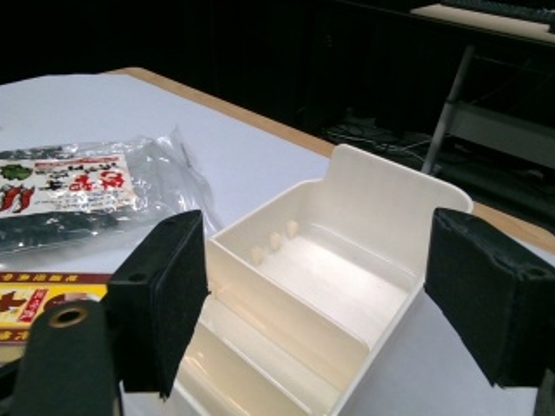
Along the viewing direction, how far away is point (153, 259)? The depth is 7.4 centimetres.
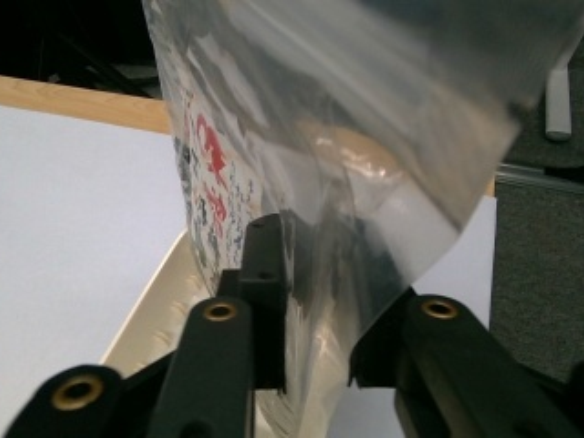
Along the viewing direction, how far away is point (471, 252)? The depth is 33.3 centimetres.
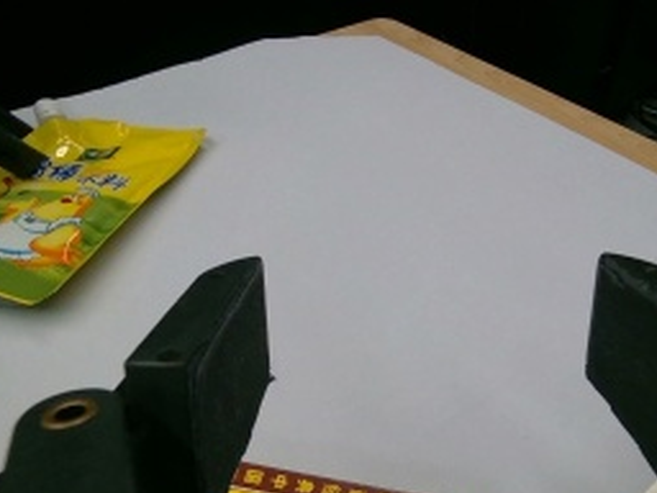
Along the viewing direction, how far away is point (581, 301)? The depth is 31.9 centimetres.
